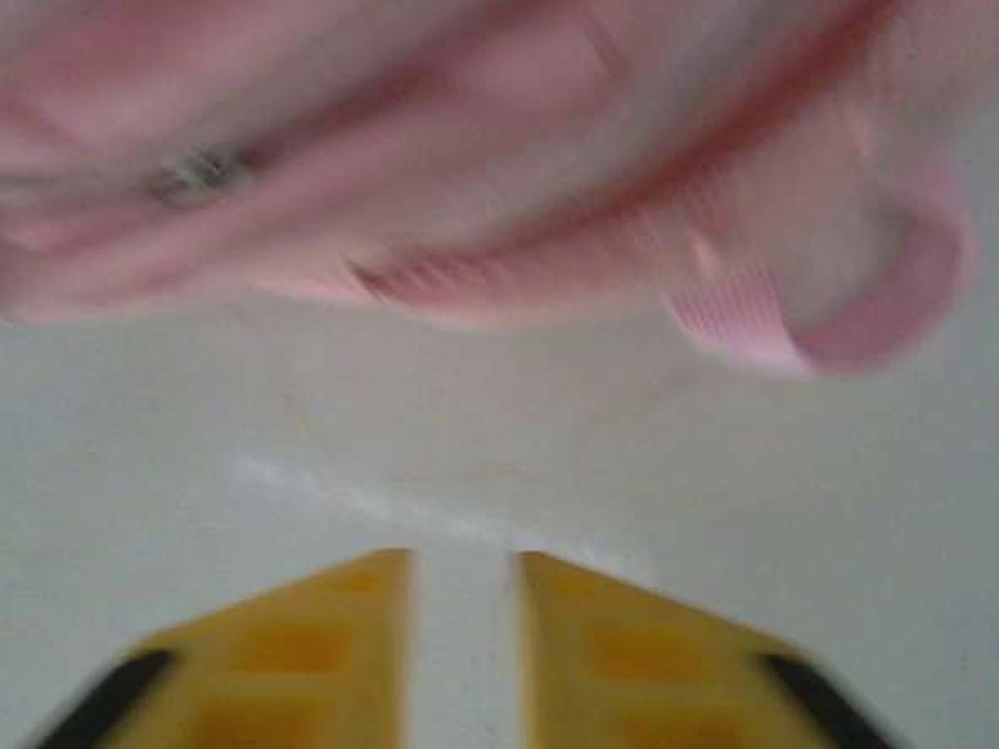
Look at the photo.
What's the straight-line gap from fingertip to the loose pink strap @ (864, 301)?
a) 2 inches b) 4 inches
b) 4 inches
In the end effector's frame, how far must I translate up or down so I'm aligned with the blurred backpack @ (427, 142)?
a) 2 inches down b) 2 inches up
b) 2 inches up
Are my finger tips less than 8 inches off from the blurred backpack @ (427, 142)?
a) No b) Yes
b) Yes
